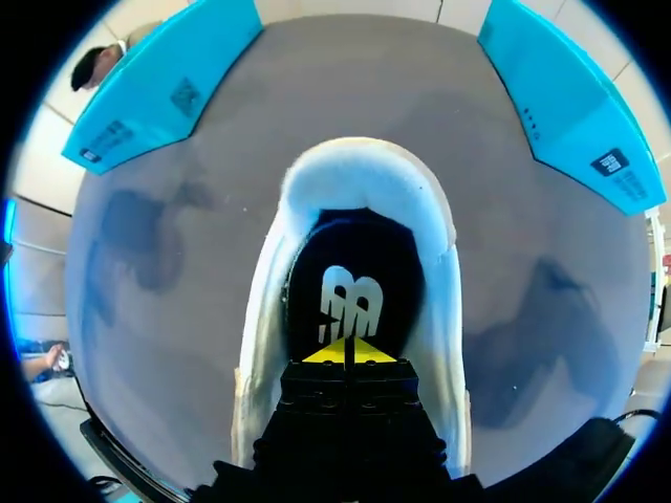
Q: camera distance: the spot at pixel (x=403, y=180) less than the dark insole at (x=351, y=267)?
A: Yes
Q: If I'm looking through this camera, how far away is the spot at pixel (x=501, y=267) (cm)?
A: 15.6
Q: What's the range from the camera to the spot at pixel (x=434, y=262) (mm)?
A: 68
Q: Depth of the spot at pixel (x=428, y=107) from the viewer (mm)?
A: 177
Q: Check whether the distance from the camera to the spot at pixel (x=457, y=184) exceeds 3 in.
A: Yes
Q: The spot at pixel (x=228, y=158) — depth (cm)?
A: 17.8
